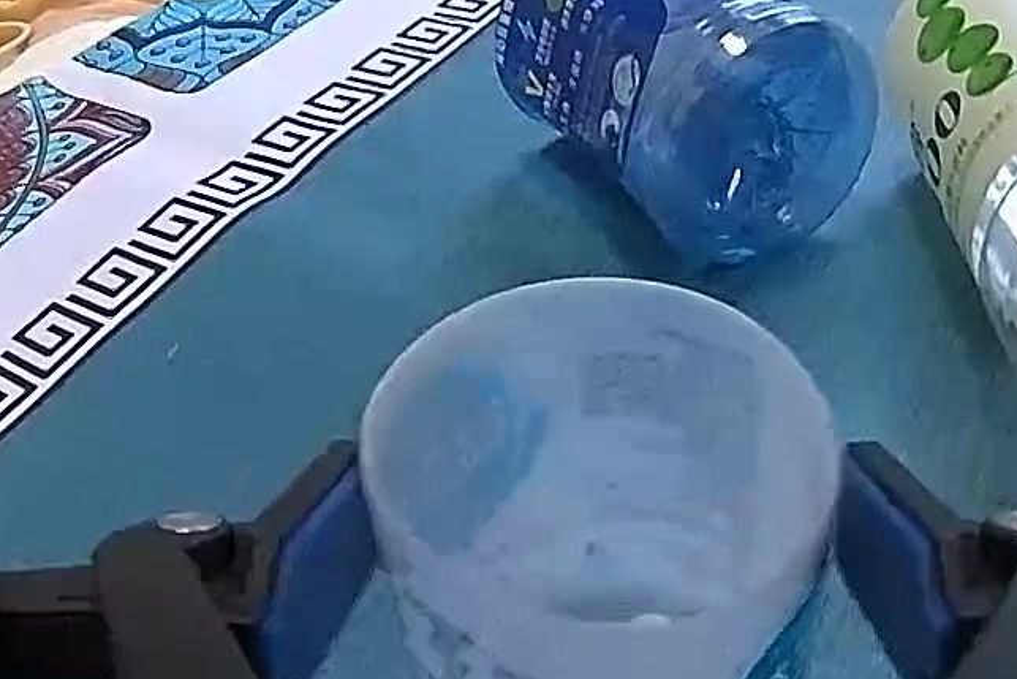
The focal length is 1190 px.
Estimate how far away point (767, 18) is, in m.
0.268
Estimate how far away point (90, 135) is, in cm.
36.6
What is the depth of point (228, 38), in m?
0.416
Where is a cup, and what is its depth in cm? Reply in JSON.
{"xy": [593, 467], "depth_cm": 14.7}
